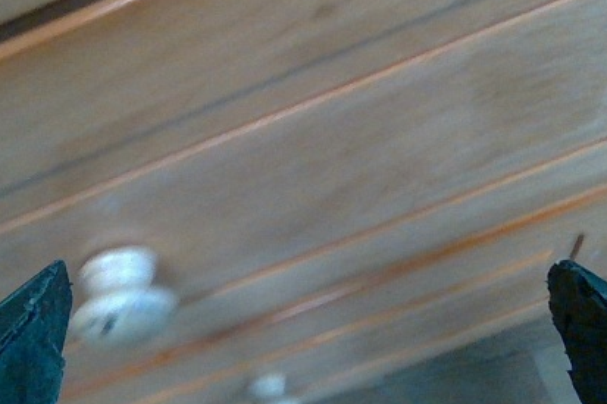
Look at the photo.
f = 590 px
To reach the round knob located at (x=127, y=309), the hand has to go left.
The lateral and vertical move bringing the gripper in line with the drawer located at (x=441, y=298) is 7 cm right and 11 cm down.
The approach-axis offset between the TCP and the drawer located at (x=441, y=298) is 10 cm.
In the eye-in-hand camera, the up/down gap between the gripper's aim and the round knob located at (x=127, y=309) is 3 cm down.
